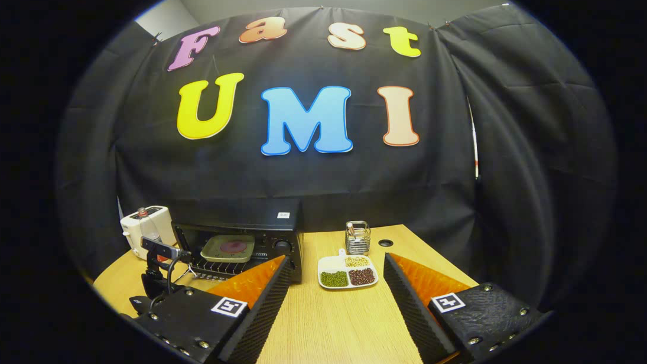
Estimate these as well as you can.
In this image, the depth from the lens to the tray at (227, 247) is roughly 431 mm.
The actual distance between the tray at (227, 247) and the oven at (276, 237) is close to 175 mm.
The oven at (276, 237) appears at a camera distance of 380 mm.
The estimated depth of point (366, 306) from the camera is 312 mm.
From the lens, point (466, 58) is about 575 mm away.
